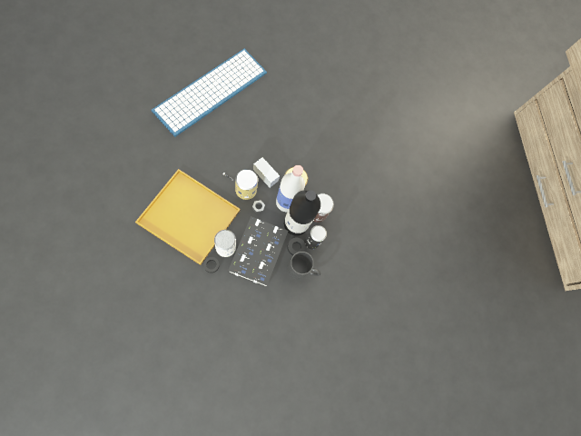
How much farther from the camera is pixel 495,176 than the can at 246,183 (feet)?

0.8

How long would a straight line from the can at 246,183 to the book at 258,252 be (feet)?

0.8

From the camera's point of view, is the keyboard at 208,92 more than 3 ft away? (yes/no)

Yes.

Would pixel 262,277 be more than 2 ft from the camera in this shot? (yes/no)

Yes.

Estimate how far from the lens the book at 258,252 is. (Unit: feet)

4.7

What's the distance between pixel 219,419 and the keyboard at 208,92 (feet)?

3.6

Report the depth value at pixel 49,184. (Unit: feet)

4.7

